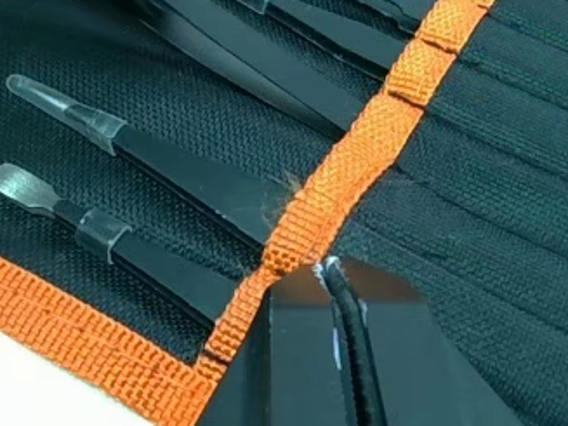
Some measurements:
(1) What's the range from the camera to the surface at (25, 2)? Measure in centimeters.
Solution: 14.0 cm
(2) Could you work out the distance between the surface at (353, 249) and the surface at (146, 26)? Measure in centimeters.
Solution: 6.5 cm
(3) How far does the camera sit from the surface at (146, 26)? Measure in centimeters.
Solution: 13.9 cm
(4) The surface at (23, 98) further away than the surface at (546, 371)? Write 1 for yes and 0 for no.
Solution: 1
